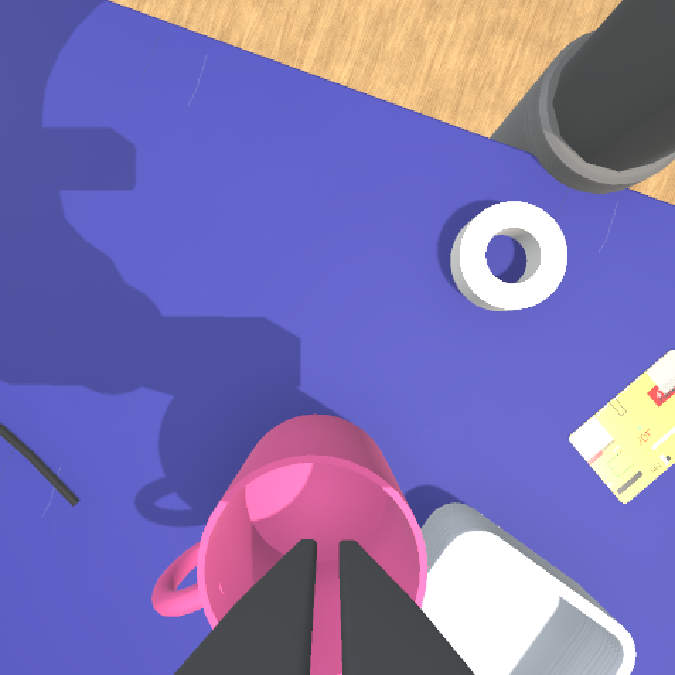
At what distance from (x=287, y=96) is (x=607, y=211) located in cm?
20.7

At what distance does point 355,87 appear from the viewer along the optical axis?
111.8 cm

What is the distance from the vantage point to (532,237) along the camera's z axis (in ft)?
0.870

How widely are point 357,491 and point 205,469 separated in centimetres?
9.3

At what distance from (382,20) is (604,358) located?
1145 mm

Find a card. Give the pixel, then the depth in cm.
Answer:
(648, 426), 28.3 cm

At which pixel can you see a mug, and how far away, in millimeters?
[296, 515], 274 millimeters

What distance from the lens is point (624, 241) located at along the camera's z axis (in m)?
0.284

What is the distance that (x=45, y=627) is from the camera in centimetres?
27.3

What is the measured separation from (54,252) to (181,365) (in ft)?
0.337

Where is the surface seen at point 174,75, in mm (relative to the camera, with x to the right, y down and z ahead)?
(-99, -158, 277)

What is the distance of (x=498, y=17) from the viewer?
1129 mm

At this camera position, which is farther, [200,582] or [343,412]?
[343,412]

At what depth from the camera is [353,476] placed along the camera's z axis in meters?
0.275

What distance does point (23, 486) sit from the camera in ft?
0.897

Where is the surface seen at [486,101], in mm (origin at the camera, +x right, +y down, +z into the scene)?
(360, -573, 1127)

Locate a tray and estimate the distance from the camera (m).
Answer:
(518, 613), 0.279 m

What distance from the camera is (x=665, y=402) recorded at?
284 millimetres
